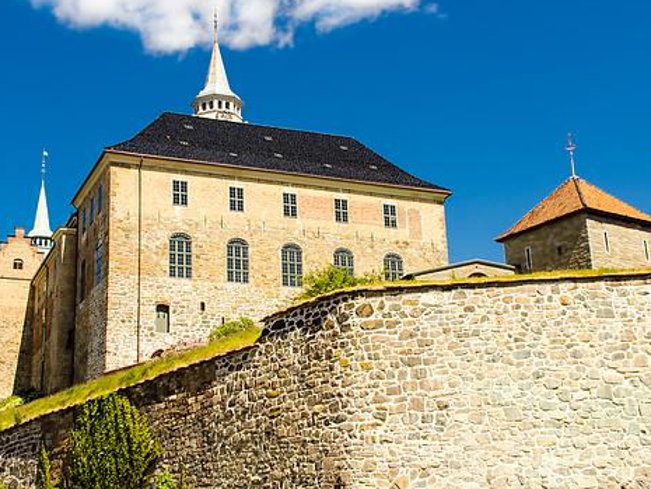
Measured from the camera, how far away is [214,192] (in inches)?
1617

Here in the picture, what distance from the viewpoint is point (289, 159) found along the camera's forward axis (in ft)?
147

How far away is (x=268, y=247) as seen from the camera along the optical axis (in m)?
41.5

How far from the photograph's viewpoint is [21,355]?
51.6 m

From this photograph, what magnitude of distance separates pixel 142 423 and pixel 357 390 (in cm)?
719

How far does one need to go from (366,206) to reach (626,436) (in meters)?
27.2

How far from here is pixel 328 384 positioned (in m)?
18.5

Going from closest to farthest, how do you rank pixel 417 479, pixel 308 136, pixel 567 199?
pixel 417 479 → pixel 567 199 → pixel 308 136

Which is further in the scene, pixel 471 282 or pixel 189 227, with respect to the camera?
pixel 189 227

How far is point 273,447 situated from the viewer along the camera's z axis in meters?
19.2

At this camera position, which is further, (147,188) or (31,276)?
(31,276)

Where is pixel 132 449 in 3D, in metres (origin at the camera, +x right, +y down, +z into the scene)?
(-4.82, 5.10, 22.55)

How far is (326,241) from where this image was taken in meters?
42.8

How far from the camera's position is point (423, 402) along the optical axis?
17.9m

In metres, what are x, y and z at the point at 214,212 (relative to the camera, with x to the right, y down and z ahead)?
(-4.99, -1.45, 40.77)

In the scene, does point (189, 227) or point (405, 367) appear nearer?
point (405, 367)

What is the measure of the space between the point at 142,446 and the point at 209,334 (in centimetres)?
1586

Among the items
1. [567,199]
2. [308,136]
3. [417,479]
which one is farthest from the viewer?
[308,136]

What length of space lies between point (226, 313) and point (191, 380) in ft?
58.5

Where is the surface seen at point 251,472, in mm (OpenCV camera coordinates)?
(-1608, 4942, 19615)

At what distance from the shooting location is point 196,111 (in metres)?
77.1

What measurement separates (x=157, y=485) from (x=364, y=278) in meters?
17.8

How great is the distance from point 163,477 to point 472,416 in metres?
8.02
